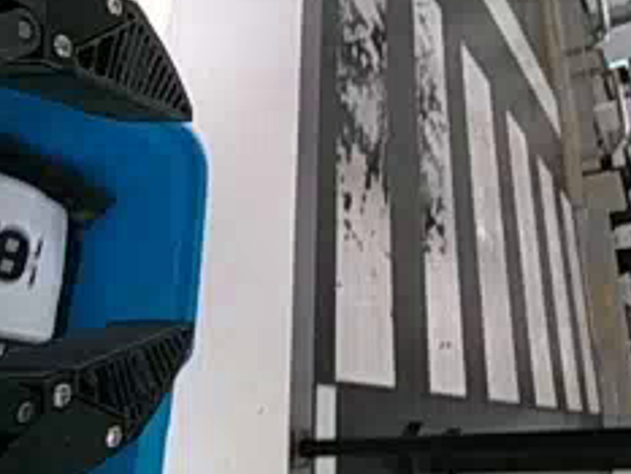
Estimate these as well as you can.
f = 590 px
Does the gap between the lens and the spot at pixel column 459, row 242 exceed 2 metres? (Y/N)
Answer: Y
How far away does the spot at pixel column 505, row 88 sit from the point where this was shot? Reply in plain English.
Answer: Estimated at 4.42 metres.
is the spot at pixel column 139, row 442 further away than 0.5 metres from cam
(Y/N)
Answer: N
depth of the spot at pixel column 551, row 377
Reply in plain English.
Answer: That's 4.04 metres.
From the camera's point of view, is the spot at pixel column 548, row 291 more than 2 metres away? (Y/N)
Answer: Y
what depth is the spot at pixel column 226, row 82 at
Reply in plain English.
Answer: Close to 0.46 metres.
